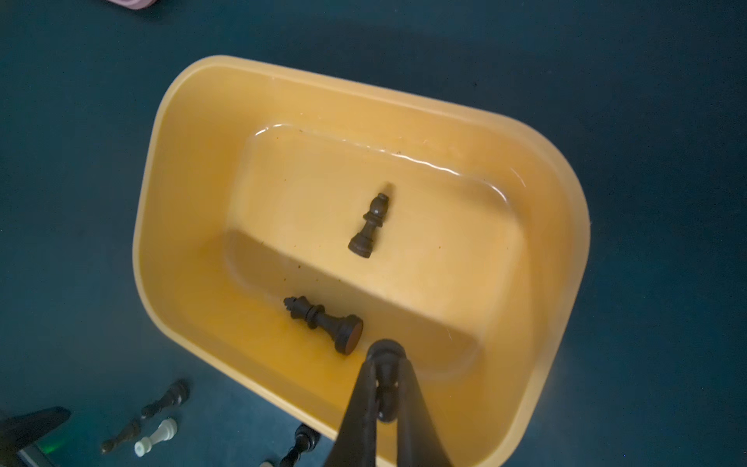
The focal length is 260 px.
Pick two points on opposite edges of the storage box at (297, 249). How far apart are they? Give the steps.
Physical span ≈ 24.8 cm
Edge pixels: (137, 213), (570, 311)
Apparent span = √((570 − 137)² + (311 − 213)²) = 444 px
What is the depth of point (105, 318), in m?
0.29
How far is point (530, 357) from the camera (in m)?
0.12
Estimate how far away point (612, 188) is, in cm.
15.7
